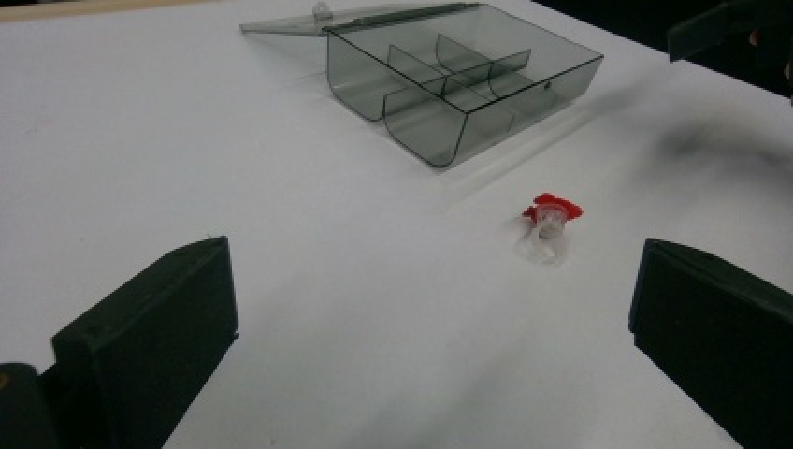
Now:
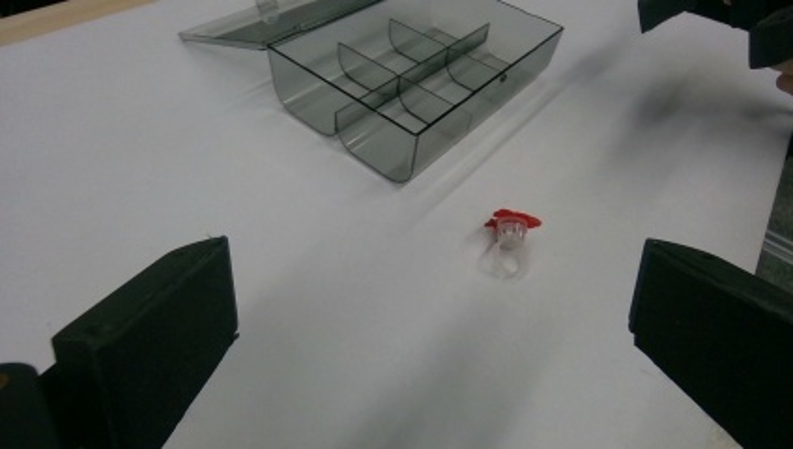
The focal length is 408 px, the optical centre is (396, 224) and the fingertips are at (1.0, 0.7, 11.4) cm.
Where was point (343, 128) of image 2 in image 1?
[389, 113]
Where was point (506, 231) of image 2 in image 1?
[546, 217]
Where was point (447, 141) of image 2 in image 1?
[488, 140]
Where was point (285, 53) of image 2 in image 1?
[344, 37]
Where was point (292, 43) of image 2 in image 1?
[351, 35]
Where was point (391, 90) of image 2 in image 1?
[437, 90]
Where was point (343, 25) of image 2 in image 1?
[396, 31]
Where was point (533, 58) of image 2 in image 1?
[574, 78]
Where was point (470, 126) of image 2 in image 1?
[510, 130]
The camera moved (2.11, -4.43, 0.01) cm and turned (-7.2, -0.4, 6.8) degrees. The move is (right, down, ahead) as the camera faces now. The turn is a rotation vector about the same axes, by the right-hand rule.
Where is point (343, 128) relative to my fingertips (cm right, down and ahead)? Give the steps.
Same point in image 1: (389, 113)
Lens distortion: small
With the camera's turn undone = (389, 113) rotated by (7.2, 0.4, -6.8) degrees = (375, 57)
Parallax in y = 57 - 128 = -71 px
Pixels from centre = 57 - 224 = -167 px
Depth = (focal length * move down - pixels from centre * move ahead) / parallax = (408 * (-4.43) - (-167) * 0.01) / (-71) = (-1807.44 - (-1.67)) / (-71) = -1805.77 / (-71) = 25.4 cm
Right of the camera = (x - centre x) * depth / focal length = (343 - 396) * 25.4 / 408 = -3.3 cm
Down from the camera = (y - centre y) * depth / focal length = (128 - 224) * 25.4 / 408 = -6.0 cm
From the fingertips = (right, down, depth) - fingertips = (-3.3, -6.0, 25.4) - (1.0, 0.7, 11.4) = (-4.3, -6.7, 14.0) cm
Would the fingertips close on that exact spot? no
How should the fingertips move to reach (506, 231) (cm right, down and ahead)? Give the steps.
Same point in image 1: (546, 217)
Lens distortion: small
With the camera's turn undone = (546, 217) rotated by (7.2, 0.4, -6.8) degrees = (546, 147)
Parallax in y = 147 - 231 = -84 px
Pixels from centre = 147 - 224 = -77 px
Depth = (focal length * move down - pixels from centre * move ahead) / parallax = (408 * (-4.43) - (-77) * 0.01) / (-84) = (-1807.44 - (-0.77)) / (-84) = -1806.67 / (-84) = 21.5 cm
Right of the camera = (x - centre x) * depth / focal length = (506 - 396) * 21.5 / 408 = 5.8 cm
Down from the camera = (y - centre y) * depth / focal length = (231 - 224) * 21.5 / 408 = 0.4 cm
From the fingertips = (right, down, depth) - fingertips = (5.8, 0.4, 21.5) - (1.0, 0.7, 11.4) = (4.8, -0.3, 10.1) cm
Would the fingertips close on that exact spot? no
